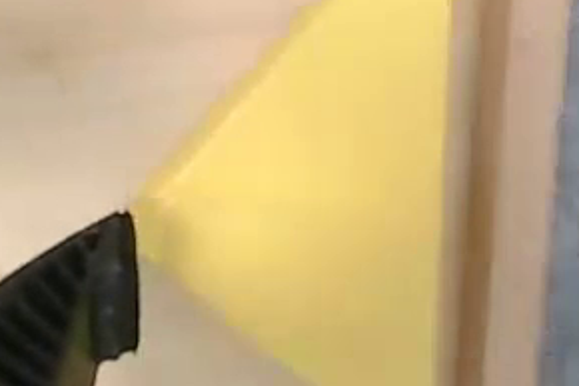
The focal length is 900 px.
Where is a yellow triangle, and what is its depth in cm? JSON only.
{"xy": [298, 211], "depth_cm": 14.3}
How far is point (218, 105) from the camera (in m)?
0.142
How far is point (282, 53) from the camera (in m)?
0.138
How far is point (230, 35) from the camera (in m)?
0.140
